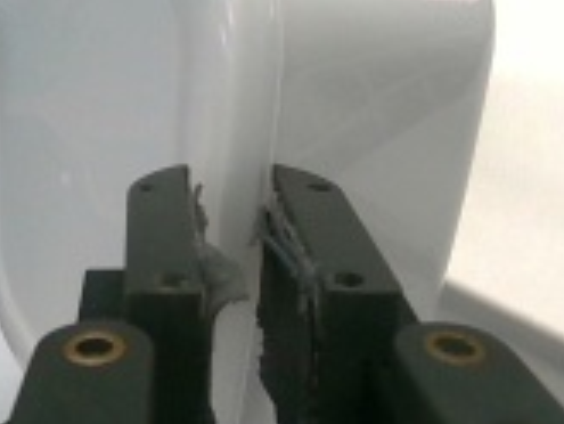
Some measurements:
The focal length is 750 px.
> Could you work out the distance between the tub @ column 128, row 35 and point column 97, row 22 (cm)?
1.6 centimetres.
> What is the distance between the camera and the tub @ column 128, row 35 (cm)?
13.6 centimetres.
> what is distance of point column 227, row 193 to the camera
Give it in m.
0.107 metres.
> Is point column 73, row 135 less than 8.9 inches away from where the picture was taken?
Yes.
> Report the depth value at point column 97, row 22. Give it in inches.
5.8 inches.
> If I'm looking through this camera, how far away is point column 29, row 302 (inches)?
7.8 inches.
